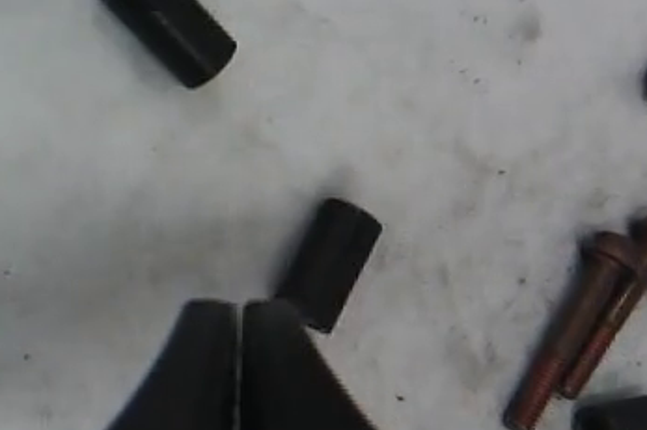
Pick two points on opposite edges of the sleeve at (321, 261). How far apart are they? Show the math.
Real size ~ 1.9 cm
Endpoints: (295, 248), (357, 279)
Size in the image = sqrt((357 - 295)**2 + (279 - 248)**2) = 69 px
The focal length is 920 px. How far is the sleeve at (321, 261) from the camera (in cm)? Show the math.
Depth = focal length * real size / size in the image = 920 * 1.9 / 69 = 25.3 cm
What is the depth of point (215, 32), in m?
0.235
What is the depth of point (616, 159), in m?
0.330
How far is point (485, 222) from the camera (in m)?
0.297
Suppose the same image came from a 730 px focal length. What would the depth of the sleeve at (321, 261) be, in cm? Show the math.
Depth = focal length * real size / size in the image = 730 * 1.9 / 69 = 20.1 cm
